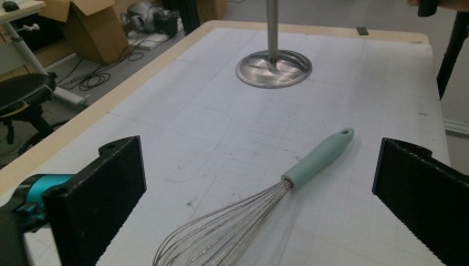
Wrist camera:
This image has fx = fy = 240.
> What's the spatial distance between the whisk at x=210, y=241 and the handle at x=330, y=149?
around 6.8 inches
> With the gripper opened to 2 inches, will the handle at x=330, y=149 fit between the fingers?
yes
